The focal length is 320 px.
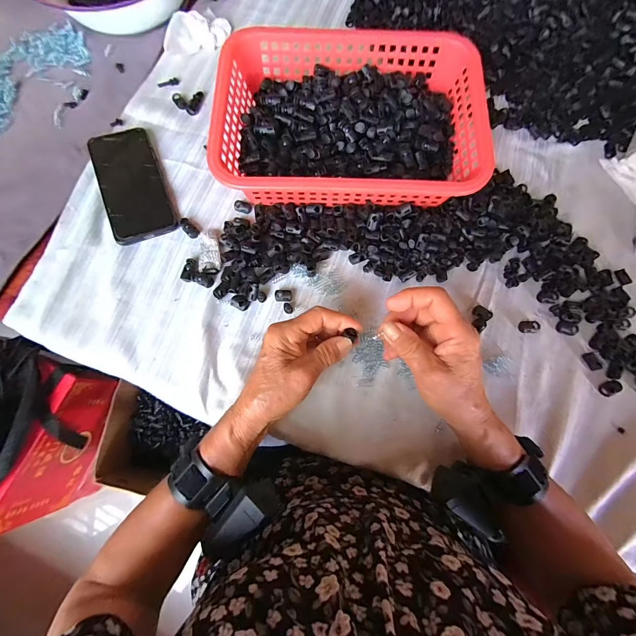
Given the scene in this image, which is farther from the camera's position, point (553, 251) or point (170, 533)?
point (553, 251)

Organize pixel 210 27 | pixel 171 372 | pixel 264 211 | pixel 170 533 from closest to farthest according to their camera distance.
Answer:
pixel 170 533, pixel 171 372, pixel 264 211, pixel 210 27

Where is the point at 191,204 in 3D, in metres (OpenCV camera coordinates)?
(-0.161, -0.144, 0.403)

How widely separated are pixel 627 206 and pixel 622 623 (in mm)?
436

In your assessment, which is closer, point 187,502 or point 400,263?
point 187,502

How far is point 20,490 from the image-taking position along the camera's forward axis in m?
0.537

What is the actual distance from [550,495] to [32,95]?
30.73 inches

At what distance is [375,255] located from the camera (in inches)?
14.99

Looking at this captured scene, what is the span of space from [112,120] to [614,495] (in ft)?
2.459

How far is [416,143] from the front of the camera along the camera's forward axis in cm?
36.2

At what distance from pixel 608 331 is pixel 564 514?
216 mm

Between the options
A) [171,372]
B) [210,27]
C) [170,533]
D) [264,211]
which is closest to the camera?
[170,533]

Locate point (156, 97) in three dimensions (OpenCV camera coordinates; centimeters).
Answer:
(-22.5, -30.7, 44.1)

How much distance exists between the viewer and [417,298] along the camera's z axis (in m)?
0.266

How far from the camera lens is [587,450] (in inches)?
13.43

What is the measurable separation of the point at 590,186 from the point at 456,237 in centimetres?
19.7

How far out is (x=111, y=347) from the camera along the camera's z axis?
0.356 metres

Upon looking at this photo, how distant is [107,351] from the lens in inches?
14.00

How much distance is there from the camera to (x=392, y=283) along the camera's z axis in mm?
382

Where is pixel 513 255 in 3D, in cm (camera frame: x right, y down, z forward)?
(24.2, -7.7, 39.1)

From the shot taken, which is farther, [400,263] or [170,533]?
[400,263]

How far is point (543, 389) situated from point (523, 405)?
3.1 centimetres

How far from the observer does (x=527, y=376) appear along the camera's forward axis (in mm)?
357
